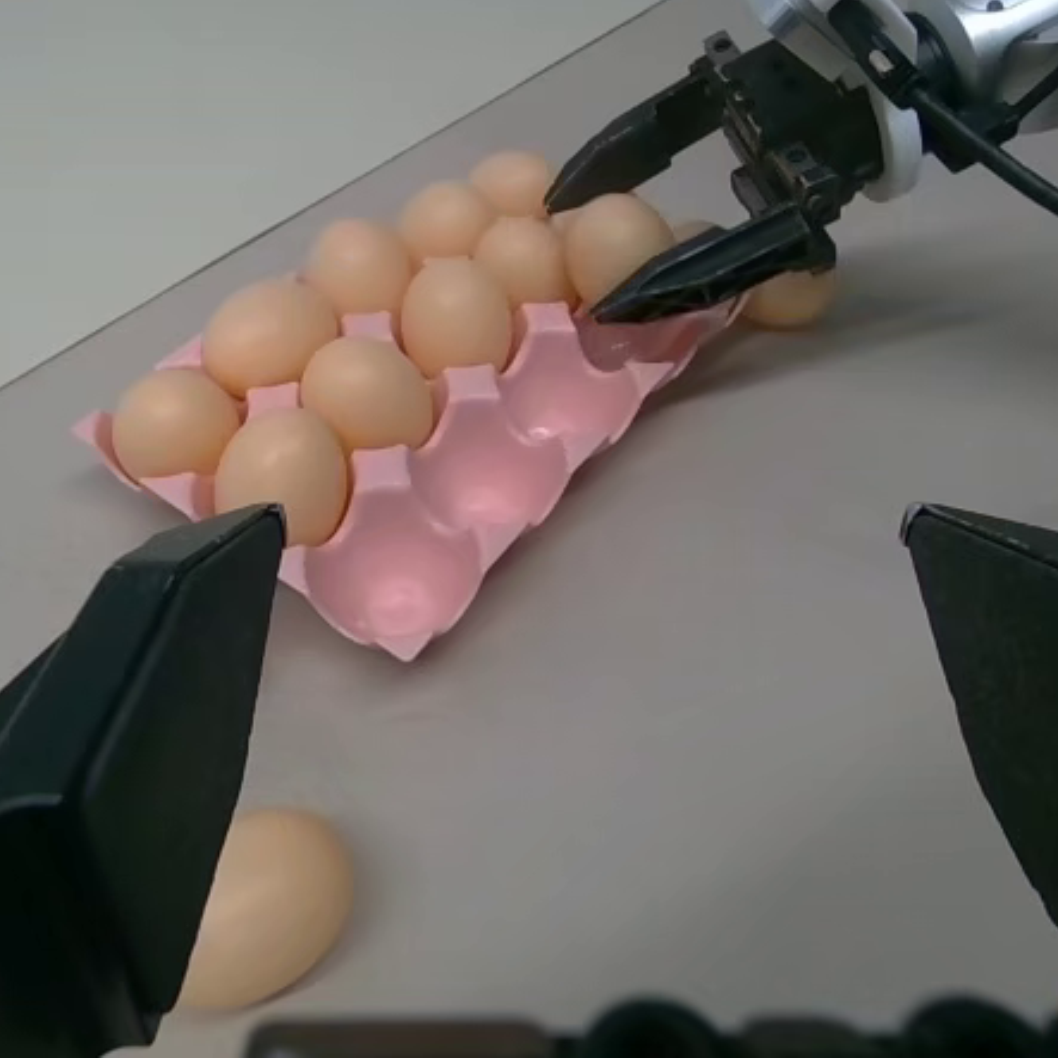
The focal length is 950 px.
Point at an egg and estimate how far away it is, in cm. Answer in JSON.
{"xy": [619, 242], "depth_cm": 32.6}
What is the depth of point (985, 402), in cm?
34.7
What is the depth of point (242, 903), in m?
0.188
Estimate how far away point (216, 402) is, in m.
0.279
